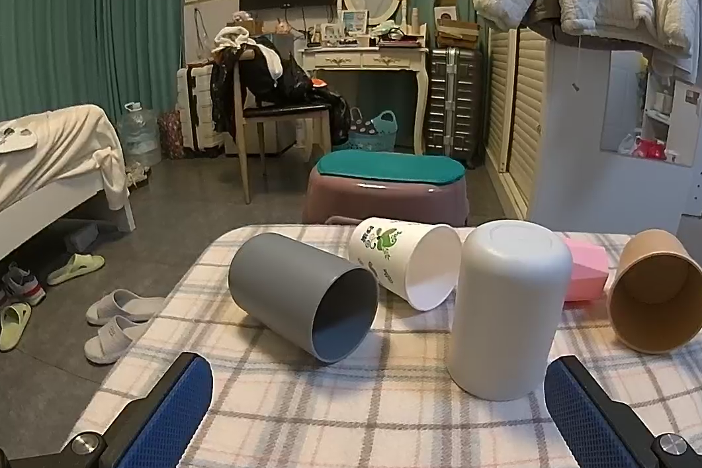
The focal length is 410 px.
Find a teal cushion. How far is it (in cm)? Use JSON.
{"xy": [346, 163], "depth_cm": 84.5}
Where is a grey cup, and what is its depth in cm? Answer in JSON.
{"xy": [313, 304], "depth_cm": 24.7}
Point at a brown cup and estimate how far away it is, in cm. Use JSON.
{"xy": [658, 295], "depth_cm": 31.3}
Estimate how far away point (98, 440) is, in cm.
6.2
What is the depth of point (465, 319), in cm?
23.8
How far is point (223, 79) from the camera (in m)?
1.636
